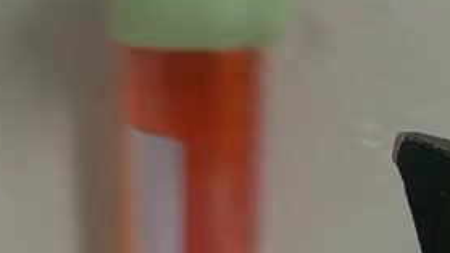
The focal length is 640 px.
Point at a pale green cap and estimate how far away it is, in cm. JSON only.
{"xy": [160, 10], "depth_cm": 11.6}
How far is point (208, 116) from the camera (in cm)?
12.1
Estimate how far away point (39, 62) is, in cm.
13.5
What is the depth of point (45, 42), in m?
0.135
